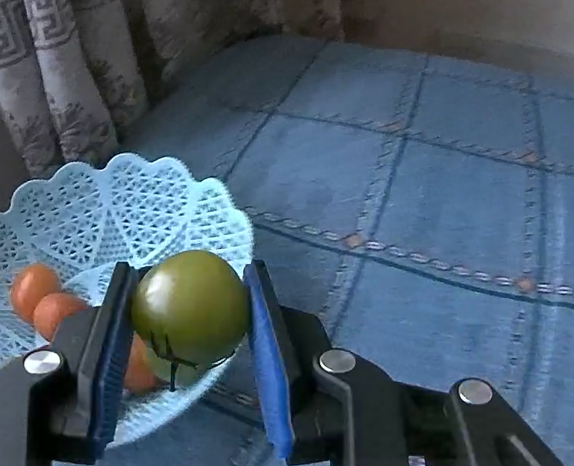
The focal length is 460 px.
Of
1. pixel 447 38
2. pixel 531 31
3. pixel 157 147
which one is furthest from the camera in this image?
pixel 447 38

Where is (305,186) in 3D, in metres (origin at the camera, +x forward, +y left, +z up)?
(0.356, -0.015, 0.036)

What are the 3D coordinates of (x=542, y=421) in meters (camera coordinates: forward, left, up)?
(0.223, -0.153, -0.114)

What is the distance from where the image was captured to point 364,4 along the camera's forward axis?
3.402 feet

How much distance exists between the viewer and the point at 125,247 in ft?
1.059

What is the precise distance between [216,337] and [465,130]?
0.354m

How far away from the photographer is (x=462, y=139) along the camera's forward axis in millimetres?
379

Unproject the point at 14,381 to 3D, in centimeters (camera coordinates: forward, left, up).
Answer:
(6.4, 4.3, -2.7)

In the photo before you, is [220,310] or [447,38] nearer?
[220,310]

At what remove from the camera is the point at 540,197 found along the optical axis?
1.076 ft

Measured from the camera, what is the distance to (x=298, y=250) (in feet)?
1.045

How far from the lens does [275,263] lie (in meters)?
0.312

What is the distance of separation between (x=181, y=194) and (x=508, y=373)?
0.803 feet

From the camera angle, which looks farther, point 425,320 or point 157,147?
point 157,147

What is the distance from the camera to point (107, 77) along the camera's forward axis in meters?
0.370

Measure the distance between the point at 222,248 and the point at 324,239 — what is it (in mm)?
76

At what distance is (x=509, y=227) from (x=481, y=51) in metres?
0.892

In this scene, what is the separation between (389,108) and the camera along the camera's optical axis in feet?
1.358

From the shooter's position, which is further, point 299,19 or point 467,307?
point 299,19

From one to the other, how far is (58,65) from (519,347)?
0.368 m

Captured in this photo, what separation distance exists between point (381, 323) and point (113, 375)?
21.9 centimetres

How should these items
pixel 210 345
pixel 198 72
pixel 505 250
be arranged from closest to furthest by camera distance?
pixel 210 345 < pixel 505 250 < pixel 198 72

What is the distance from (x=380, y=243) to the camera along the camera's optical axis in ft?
1.037
